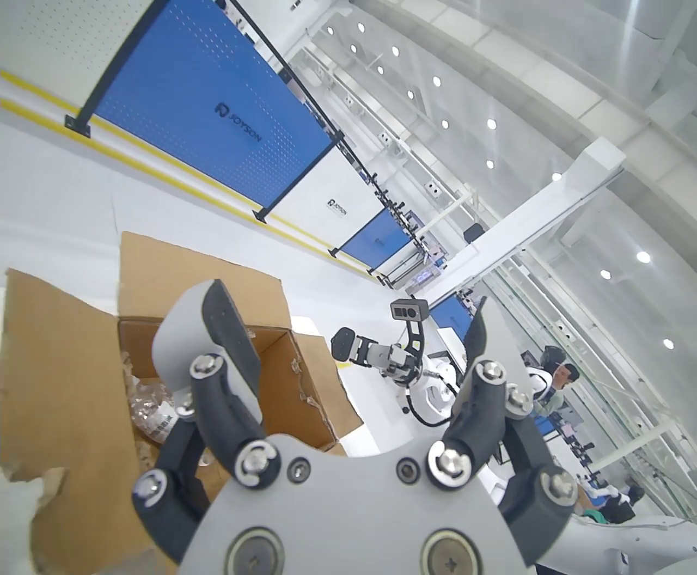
- depth of the bottle seen at x=147, y=408: 0.39m.
- closer to camera (the surface at x=603, y=490 vs the surface at x=258, y=145): The surface at x=258, y=145.
- the bottle seen at x=147, y=408 / the surface at x=603, y=490 distance: 5.49m.
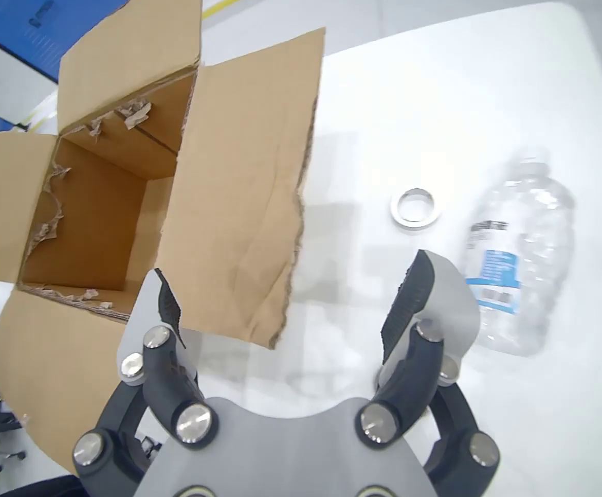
- depth of the brown cardboard box seen at x=245, y=178: 0.18m.
- closer to camera (the surface at x=373, y=225 vs the surface at x=205, y=51): The surface at x=373, y=225.
- the surface at x=71, y=360 / the brown cardboard box seen at x=245, y=178 distance: 0.22m.
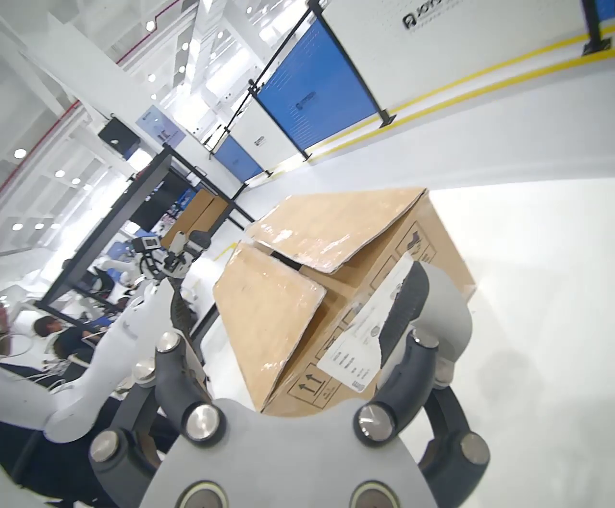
- depth of the surface at x=489, y=470: 0.19m.
- closer to camera (the surface at x=503, y=58 vs the surface at x=50, y=146): The surface at x=503, y=58.
- the surface at x=503, y=58 / the surface at x=50, y=146 distance: 6.49m.
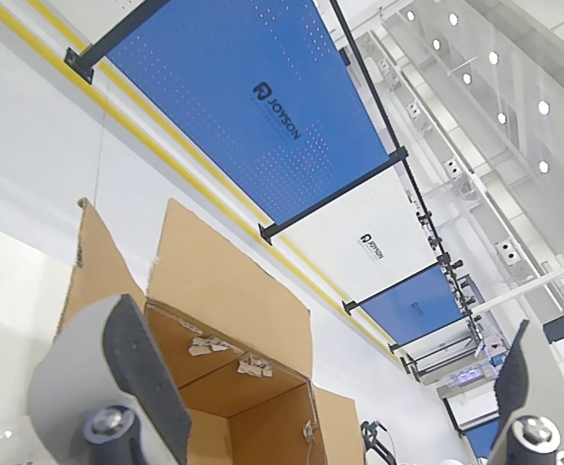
- depth of the box seen at x=275, y=447: 0.54m.
- closer to camera (the surface at x=14, y=462 vs the surface at x=308, y=415): The surface at x=14, y=462.
- the box seen at x=275, y=447 / the surface at x=439, y=275 distance: 3.58m.
